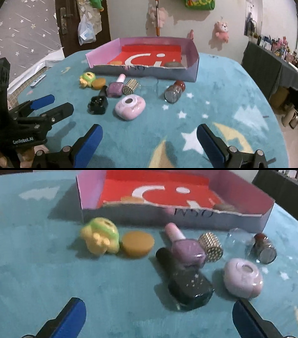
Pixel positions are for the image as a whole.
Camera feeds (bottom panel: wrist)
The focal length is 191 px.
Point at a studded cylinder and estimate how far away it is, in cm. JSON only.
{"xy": [210, 246], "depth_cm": 21.8}
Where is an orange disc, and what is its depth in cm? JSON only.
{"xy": [136, 243], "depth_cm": 21.2}
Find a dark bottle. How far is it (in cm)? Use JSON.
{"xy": [184, 282], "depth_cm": 16.7}
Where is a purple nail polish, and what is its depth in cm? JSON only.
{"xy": [186, 248], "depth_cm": 21.2}
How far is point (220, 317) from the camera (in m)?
0.163
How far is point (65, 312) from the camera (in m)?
0.090
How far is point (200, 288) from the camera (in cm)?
16.4
